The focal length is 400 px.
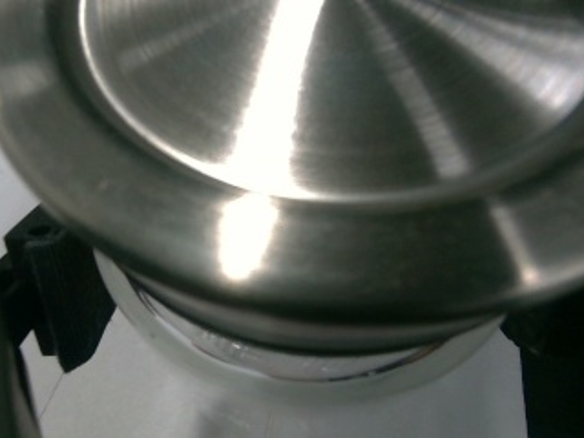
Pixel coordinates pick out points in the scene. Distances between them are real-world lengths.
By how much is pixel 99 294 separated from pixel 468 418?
0.551 feet

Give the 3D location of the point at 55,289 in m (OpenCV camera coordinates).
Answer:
(-0.045, 0.013, 0.072)

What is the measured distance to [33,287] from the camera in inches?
2.89

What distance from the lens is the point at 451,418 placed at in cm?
17.7

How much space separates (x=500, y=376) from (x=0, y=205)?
10.46 inches

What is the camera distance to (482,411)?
0.592 ft

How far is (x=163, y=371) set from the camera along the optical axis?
0.170m

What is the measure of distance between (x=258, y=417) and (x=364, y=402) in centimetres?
4.7

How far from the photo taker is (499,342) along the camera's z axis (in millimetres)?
200

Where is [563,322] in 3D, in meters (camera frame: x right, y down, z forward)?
(0.051, 0.020, 0.078)

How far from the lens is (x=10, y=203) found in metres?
0.202

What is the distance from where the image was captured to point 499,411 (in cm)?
18.1

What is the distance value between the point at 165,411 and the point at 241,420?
32 mm

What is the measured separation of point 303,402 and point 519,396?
9.9 centimetres

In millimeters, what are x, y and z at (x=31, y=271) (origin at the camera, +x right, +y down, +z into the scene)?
(-49, 10, 72)

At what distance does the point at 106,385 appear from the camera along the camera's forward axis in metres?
0.164

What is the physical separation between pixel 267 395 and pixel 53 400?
0.089 metres

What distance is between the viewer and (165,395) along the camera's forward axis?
165 millimetres
